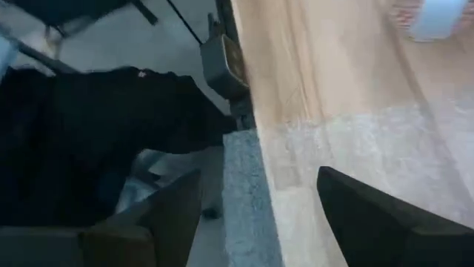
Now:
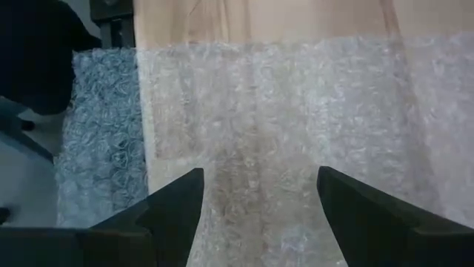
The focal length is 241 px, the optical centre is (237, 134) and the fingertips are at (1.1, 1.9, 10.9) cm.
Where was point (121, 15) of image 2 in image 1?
[246, 112]
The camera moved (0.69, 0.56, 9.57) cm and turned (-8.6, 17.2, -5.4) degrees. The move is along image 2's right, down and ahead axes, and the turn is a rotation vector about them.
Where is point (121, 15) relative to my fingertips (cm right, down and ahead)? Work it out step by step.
Match in image 1: (246, 112)
Lens distortion: small
Corrected for the turn = (246, 112) rotated by (8.6, -17.2, 5.4) degrees = (175, 71)
Disparity in y = 71 − 15 = 56 px
Pixels from centre = 71 − 134 = -63 px
Depth = (focal length × move down − pixels from centre × move ahead) / disparity = (241 × 0.56 − (-63) × 9.57) / 56 = (134.96 − (-602.91)) / 56 = 737.87 / 56 = 13.2 cm
Right of the camera = (x − centre x) × depth / focal length = (121 − 237) × 13.2 / 241 = -6.4 cm
Down from the camera = (y − centre y) × depth / focal length = (15 − 134) × 13.2 / 241 = -6.5 cm
Offset = (right, down, depth) − fingertips = (-6.4, -6.5, 13.2) − (1.1, 1.9, 10.9) = (-7.5, -8.4, 2.3) cm
Would closing now pinch that exact spot? no
